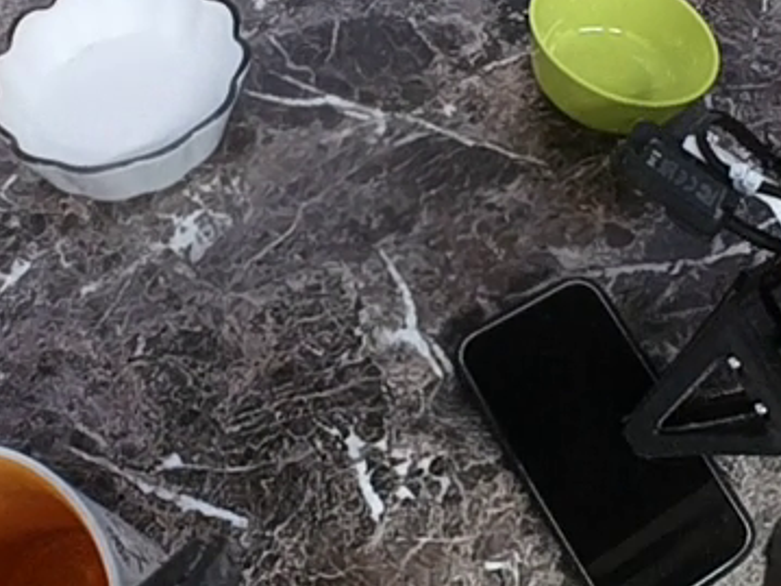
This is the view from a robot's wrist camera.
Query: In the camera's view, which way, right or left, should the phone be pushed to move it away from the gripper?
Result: right
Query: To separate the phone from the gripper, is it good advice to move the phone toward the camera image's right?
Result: yes
